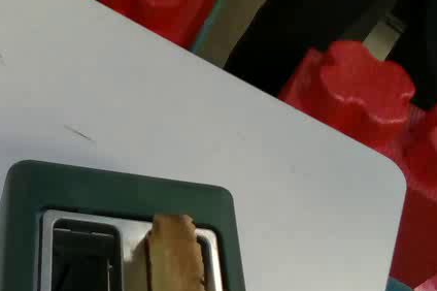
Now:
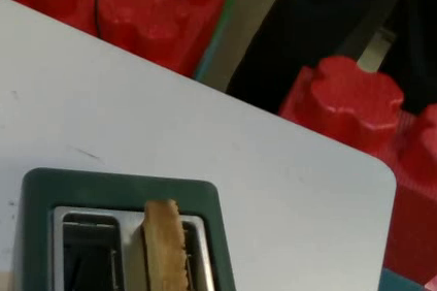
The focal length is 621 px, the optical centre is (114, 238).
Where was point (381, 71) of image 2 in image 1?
[393, 61]
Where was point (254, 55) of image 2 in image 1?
[257, 30]
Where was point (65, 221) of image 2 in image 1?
[56, 227]
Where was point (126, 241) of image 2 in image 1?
[127, 257]
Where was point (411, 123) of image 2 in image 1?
[420, 119]
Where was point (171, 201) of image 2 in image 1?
[187, 218]
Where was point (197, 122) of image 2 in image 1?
[200, 105]
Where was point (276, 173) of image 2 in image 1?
[282, 168]
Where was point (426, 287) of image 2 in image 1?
[415, 290]
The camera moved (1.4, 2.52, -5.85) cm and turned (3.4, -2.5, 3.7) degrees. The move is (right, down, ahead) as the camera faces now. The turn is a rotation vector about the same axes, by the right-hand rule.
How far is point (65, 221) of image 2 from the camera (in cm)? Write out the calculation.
Match in image 1: (56, 227)
Lens distortion: small
With the camera's turn undone = (56, 227) rotated by (-3.4, 2.5, -3.7) degrees = (84, 267)
Disparity in y = 267 − 221 = 46 px
Pixels from centre = 267 − 238 = 29 px
Depth = (focal length × move down − pixels from centre × move ahead) / disparity = (621 × 2.52 − 29 × (-5.85)) / 46 = (1564.92 − (-169.65)) / 46 = 1734.57 / 46 = 37.7 cm
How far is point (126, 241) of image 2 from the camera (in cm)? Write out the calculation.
Match in image 1: (127, 257)
Lens distortion: small
With the camera's turn undone = (127, 257) rotated by (-3.4, 2.5, -3.7) degrees = (157, 292)
Disparity in y = 292 − 241 = 51 px
Pixels from centre = 292 − 238 = 54 px
Depth = (focal length × move down − pixels from centre × move ahead) / disparity = (621 × 2.52 − 54 × (-5.85)) / 51 = (1564.92 − (-315.9)) / 51 = 1880.82 / 51 = 36.9 cm
